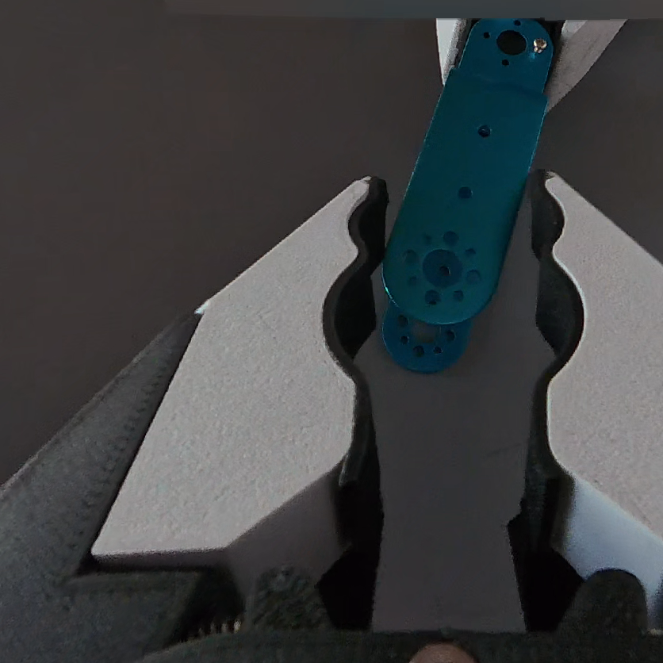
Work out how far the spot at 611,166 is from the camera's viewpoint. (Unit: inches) About 7.6 in.
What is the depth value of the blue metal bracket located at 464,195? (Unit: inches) About 5.4 in.
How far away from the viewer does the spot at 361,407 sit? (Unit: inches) About 3.2 in.
